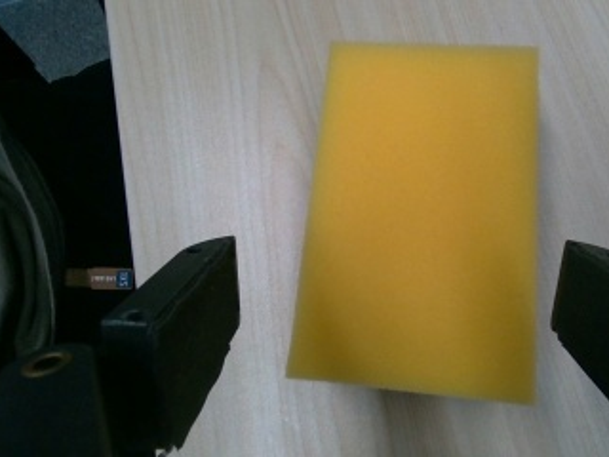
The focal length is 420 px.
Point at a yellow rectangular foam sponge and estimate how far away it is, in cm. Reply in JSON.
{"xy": [415, 309], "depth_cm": 11.9}
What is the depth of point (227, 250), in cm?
8.6
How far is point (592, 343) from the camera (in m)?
0.082
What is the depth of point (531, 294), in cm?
11.8
